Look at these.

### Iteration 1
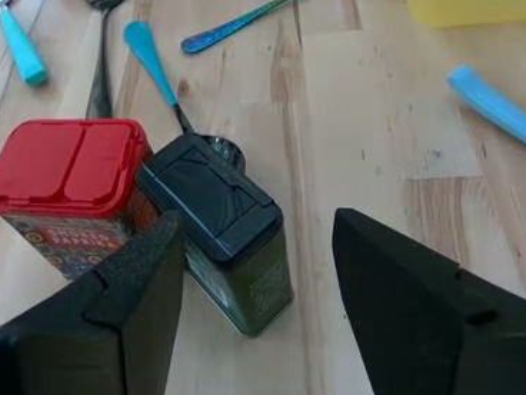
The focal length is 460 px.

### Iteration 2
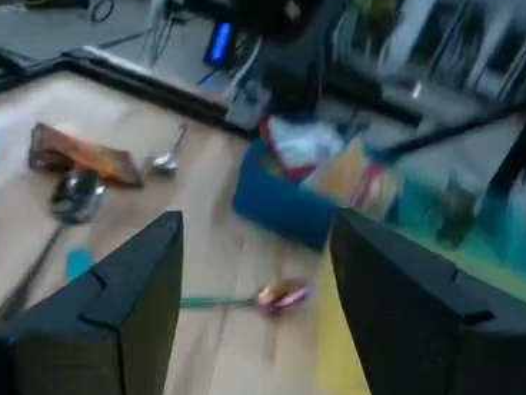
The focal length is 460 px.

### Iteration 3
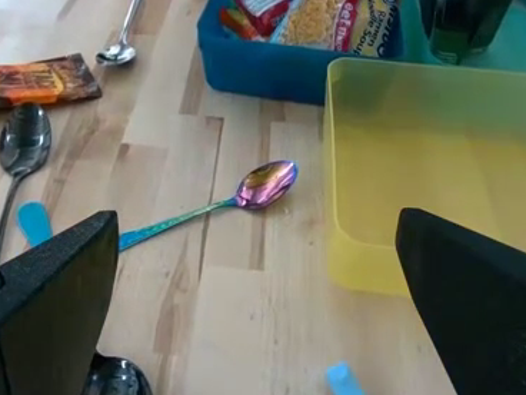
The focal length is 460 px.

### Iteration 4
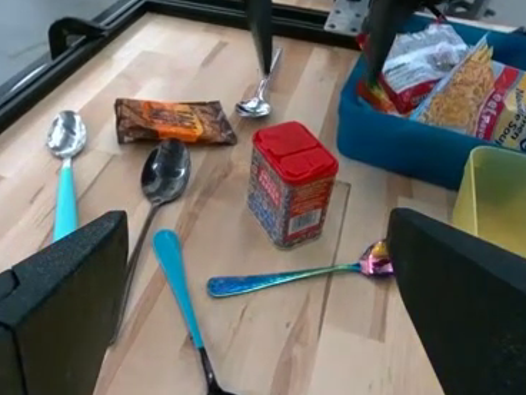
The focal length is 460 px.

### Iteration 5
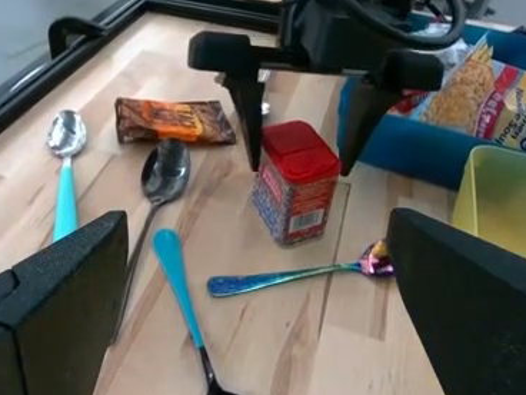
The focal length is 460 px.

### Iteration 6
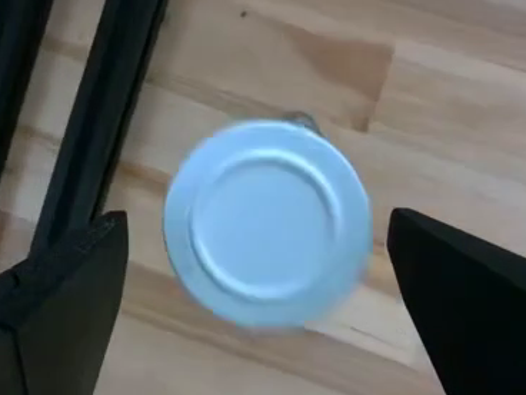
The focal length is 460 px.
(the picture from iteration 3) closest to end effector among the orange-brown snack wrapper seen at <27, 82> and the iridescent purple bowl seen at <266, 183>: the iridescent purple bowl
